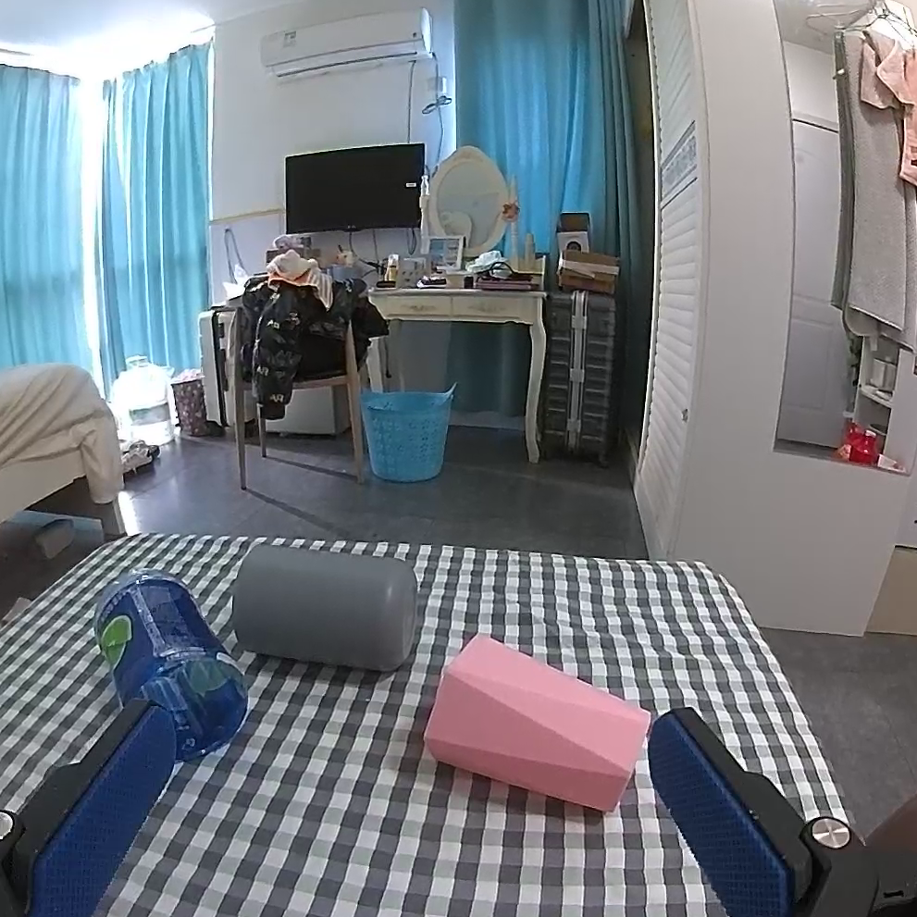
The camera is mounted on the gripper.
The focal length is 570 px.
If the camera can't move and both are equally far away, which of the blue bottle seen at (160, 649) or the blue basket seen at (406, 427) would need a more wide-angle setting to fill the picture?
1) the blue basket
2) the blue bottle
1

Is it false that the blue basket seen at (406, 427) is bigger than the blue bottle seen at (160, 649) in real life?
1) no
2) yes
1

